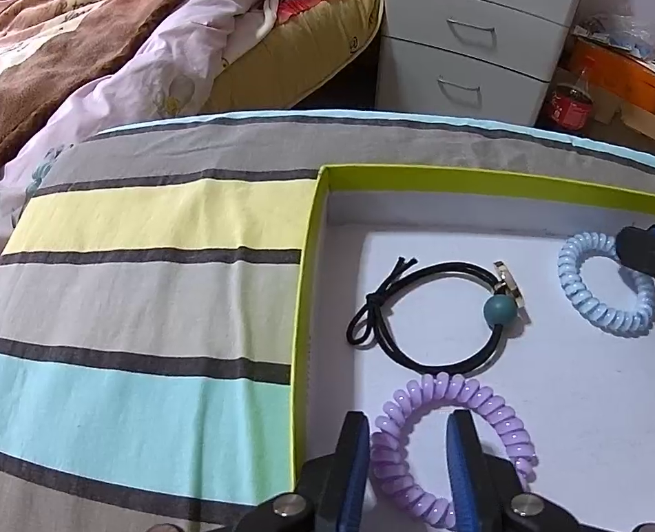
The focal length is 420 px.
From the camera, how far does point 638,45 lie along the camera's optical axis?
2.669ft

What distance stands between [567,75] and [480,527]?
1.097 m

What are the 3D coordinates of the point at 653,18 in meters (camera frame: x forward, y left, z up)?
(0.790, -0.867, 0.762)

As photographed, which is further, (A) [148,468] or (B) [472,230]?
(B) [472,230]

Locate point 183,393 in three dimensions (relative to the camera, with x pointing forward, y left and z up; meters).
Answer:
(0.146, 0.055, -0.045)

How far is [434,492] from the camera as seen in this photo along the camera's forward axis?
11.9cm

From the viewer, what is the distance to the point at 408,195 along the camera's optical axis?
176 mm

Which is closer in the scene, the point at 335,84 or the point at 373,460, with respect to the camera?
the point at 373,460

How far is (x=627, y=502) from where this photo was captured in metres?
0.107

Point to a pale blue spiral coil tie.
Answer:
(578, 281)

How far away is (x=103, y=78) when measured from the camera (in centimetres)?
42.3

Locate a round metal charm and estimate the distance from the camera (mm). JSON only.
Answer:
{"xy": [510, 283], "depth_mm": 151}

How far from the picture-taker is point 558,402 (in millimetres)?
134

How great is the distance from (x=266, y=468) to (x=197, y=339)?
57mm

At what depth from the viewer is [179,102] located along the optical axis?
46.6cm

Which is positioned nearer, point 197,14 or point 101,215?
point 101,215

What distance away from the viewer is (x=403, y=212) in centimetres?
18.3

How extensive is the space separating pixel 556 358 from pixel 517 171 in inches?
4.57

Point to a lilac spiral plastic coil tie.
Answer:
(412, 391)

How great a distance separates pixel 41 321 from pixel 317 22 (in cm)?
72.3
